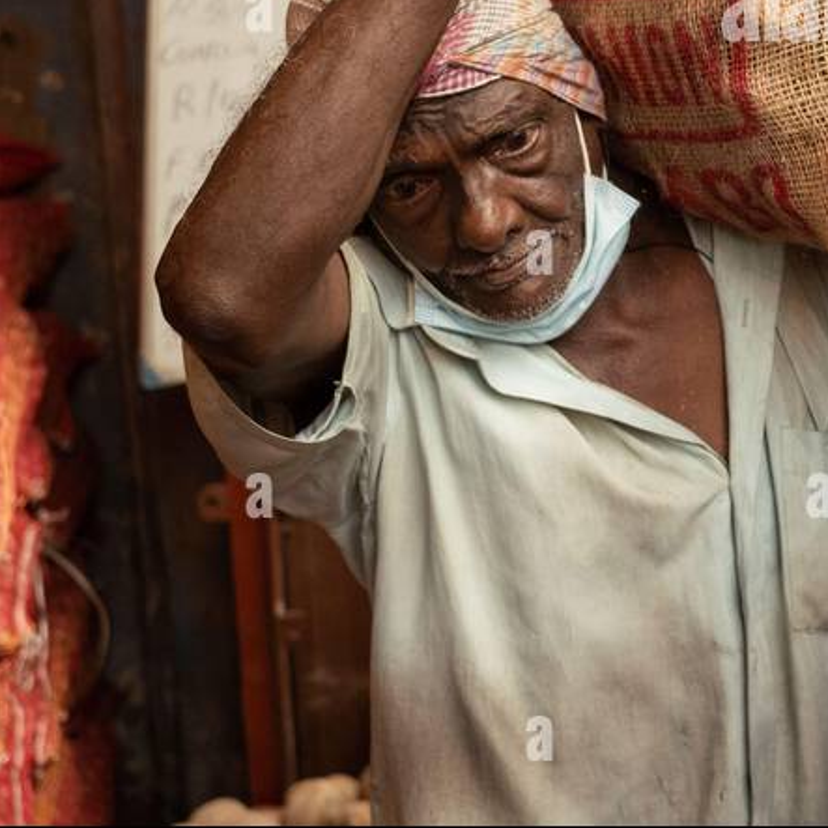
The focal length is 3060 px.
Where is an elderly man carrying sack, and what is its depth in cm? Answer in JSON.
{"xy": [585, 397], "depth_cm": 198.7}
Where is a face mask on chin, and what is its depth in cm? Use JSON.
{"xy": [572, 294], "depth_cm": 197.6}
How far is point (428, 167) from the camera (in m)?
1.929
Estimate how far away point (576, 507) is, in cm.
197.5
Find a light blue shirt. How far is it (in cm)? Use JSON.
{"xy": [627, 556], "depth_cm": 198.1}
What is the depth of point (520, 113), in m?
1.922
